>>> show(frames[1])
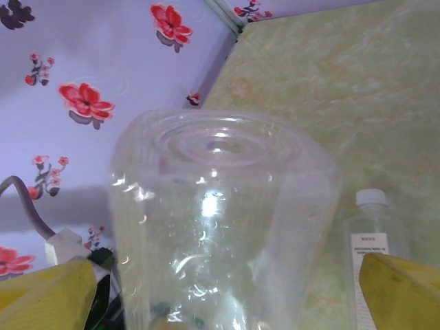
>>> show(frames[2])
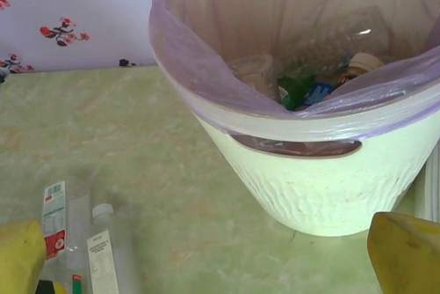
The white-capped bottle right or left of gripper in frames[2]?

left

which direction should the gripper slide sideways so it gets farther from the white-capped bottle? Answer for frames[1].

left

